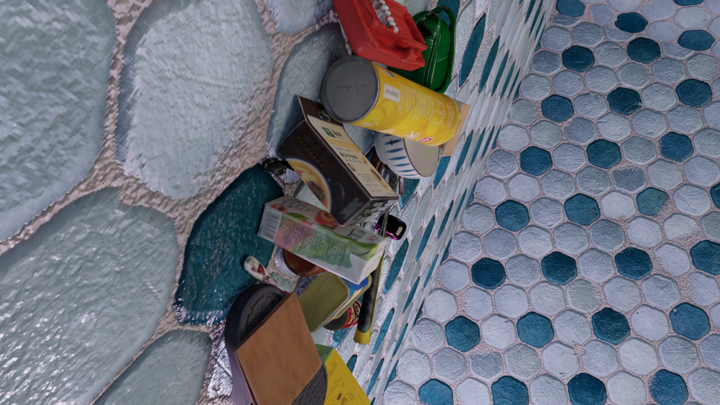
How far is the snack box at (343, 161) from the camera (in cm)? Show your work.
Edges: (297, 97), (392, 203)
Real size: about 14.8 cm
Apparent size = sqrt((392 - 297)^2 + (203 - 97)^2) = 142 px
Focal length: about 520 px
Depth = focal length * real size / apparent size = 520 * 14.8 / 142 = 54.2 cm
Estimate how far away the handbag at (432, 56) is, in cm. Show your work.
Edges: (450, 8), (416, 82)
Real size: about 11.6 cm
Apparent size = sqrt((450 - 416)^2 + (82 - 8)^2) = 81 px
Depth = focal length * real size / apparent size = 520 * 11.6 / 81 = 74.5 cm
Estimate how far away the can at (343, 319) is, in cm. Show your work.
Edges: (326, 329), (360, 302)
Real size: about 7.5 cm
Apparent size = sqrt((360 - 326)^2 + (329 - 302)^2) = 43 px
Depth = focal length * real size / apparent size = 520 * 7.5 / 43 = 90.7 cm
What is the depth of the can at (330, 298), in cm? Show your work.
Edges: (312, 332), (369, 275)
Real size: about 11.6 cm
Apparent size = sqrt((369 - 312)^2 + (332 - 275)^2) = 81 px
Depth = focal length * real size / apparent size = 520 * 11.6 / 81 = 74.5 cm
